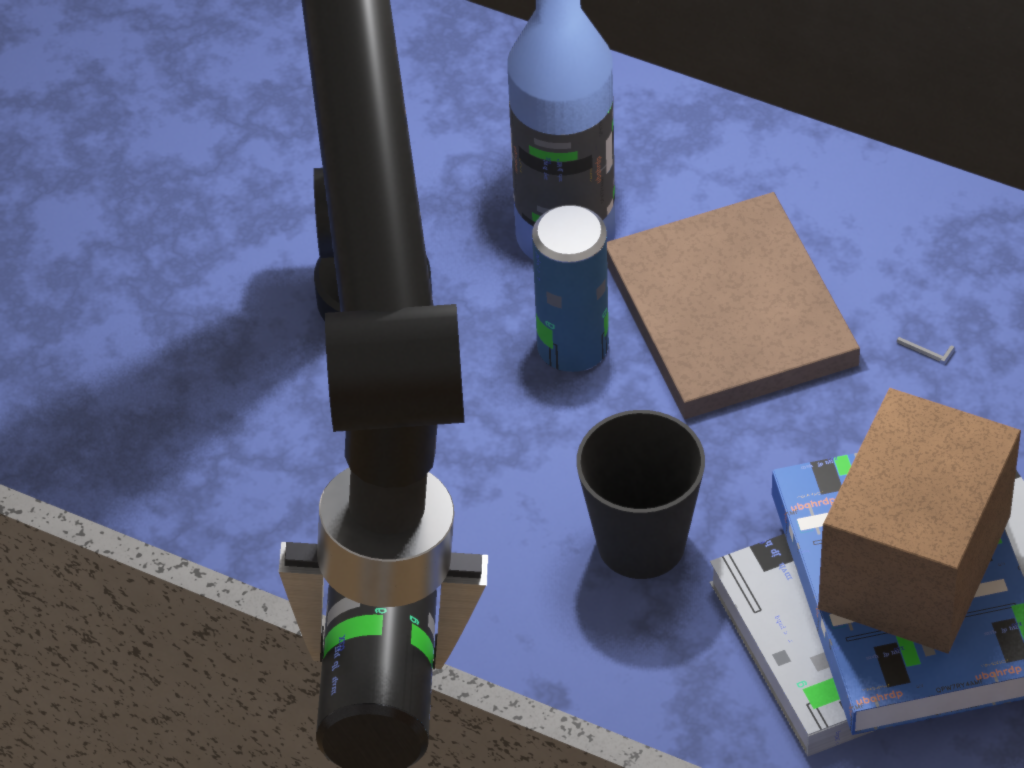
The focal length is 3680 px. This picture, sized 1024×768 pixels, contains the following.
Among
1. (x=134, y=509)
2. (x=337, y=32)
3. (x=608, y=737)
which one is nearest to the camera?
(x=337, y=32)

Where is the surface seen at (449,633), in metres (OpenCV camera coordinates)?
(-0.037, 0.147, 2.163)

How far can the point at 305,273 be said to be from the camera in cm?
278.0

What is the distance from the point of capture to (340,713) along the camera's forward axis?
84.15 inches

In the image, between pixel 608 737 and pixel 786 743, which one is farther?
pixel 786 743

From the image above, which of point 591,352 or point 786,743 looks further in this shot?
point 591,352

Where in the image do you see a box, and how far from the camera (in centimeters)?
(730, 305), 271.9 centimeters

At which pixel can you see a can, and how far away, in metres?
(571, 288), 2.632 metres

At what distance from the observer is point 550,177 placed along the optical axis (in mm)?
2695

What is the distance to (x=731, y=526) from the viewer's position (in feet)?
8.599

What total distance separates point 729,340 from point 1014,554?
0.292 m

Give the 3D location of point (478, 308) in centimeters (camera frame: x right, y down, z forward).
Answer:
(-2.5, -5.6, 275.3)

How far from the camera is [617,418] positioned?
2563 millimetres

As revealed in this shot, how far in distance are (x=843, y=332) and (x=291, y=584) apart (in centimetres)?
69.7

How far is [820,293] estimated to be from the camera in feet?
8.936

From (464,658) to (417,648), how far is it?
1.262 feet

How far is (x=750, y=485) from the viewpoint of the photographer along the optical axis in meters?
2.643

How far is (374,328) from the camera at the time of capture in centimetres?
198.7

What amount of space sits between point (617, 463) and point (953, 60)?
77.6cm
